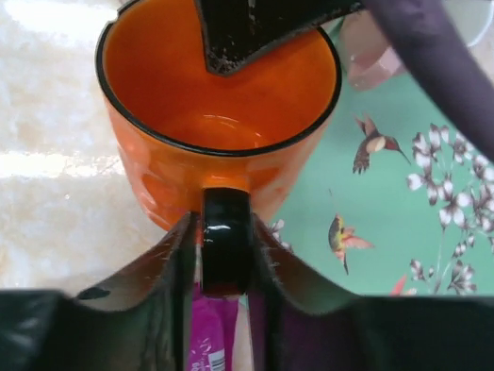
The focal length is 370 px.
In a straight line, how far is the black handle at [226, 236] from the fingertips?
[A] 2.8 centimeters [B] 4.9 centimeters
[A]
